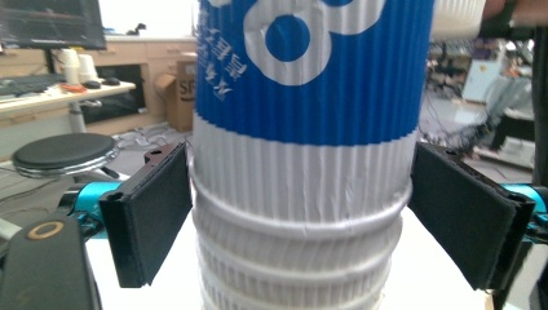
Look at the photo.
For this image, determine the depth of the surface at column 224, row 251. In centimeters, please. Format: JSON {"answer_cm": 7.3}
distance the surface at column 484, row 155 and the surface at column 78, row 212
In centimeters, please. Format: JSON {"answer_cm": 299.1}
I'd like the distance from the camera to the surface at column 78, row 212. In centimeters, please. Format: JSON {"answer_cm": 7.8}
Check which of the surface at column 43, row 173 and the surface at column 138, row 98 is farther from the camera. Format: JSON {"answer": "surface at column 138, row 98"}
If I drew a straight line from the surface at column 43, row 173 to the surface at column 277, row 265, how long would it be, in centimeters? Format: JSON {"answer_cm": 113.2}
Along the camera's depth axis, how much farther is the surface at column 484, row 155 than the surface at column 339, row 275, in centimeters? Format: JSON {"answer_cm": 234.2}
